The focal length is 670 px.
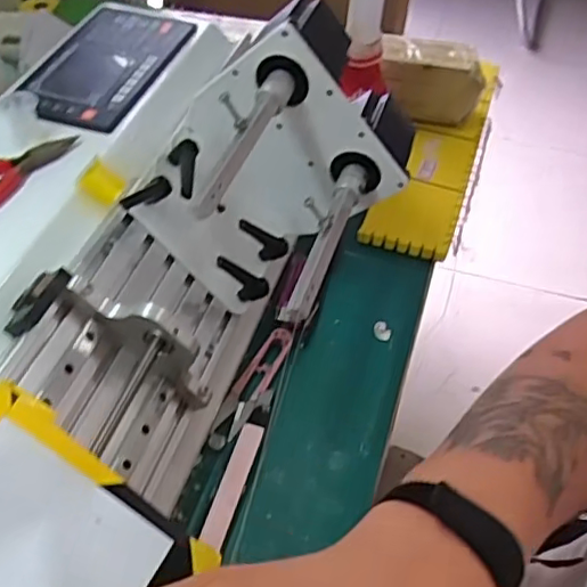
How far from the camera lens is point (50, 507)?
31.3 centimetres

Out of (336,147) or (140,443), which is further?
(336,147)

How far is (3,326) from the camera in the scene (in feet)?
1.258

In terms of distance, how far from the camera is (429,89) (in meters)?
0.734

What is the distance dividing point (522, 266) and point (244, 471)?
1.609 m

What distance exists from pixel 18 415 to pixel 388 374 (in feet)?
0.985

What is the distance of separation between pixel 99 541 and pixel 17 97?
12.41 inches

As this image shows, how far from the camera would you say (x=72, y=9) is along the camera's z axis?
92.2cm

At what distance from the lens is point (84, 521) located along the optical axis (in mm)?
319

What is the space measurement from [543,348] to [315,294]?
144 mm

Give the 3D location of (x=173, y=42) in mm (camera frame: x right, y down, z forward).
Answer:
(-103, -214, 585)

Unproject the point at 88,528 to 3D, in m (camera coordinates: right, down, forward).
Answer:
(-0.101, 0.115, 0.319)

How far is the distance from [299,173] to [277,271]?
3.09 inches

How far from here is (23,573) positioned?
0.296m

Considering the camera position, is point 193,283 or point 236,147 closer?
point 236,147

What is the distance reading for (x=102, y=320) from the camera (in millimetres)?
397

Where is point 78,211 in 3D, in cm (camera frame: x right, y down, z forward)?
(-14.7, -5.6, 45.6)

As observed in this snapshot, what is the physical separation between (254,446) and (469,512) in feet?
0.633

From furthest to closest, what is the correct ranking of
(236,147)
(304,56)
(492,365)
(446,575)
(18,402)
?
(492,365), (304,56), (236,147), (18,402), (446,575)

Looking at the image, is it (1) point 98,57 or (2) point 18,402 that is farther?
(1) point 98,57

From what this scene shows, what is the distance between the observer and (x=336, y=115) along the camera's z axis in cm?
47.0

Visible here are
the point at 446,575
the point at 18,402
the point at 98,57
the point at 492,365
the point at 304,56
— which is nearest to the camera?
the point at 446,575

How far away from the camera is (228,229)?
0.513m
